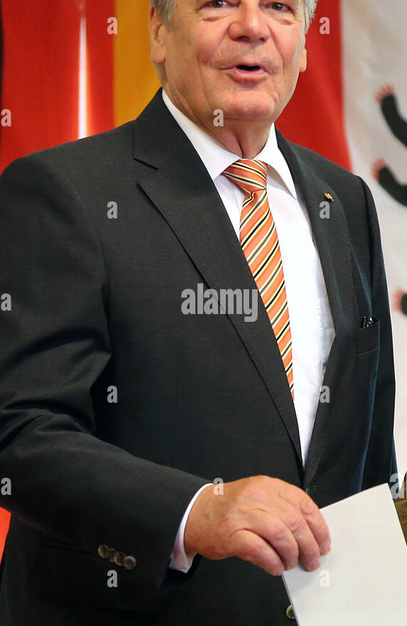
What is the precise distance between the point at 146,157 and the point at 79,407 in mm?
707

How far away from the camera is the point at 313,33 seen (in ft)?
27.6

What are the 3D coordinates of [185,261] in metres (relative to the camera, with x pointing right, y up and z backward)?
(-0.03, 0.08, -3.68)

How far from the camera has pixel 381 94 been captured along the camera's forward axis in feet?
27.7

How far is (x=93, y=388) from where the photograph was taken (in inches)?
140

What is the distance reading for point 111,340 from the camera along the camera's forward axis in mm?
3557

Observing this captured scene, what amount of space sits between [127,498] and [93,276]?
554mm

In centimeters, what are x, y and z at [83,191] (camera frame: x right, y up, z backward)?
(-18, 19, -365)

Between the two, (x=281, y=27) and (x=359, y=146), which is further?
(x=359, y=146)

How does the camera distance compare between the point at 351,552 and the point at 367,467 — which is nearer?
the point at 351,552

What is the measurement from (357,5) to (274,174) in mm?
4343

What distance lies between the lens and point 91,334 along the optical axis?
3.45 meters

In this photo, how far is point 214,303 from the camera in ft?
11.9

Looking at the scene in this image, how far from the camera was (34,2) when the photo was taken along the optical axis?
305 inches

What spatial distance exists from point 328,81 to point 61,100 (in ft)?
3.42

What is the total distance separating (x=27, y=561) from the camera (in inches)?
143

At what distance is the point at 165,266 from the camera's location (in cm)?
364

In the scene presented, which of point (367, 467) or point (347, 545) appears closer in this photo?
point (347, 545)

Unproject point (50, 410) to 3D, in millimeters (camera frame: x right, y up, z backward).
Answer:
(-211, -134, -3291)

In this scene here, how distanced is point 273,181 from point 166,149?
292mm

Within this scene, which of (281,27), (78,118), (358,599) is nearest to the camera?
(358,599)

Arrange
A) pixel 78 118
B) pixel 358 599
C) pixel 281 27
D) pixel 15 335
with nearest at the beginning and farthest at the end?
pixel 358 599 → pixel 15 335 → pixel 281 27 → pixel 78 118

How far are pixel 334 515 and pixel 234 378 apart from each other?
33.2 inches
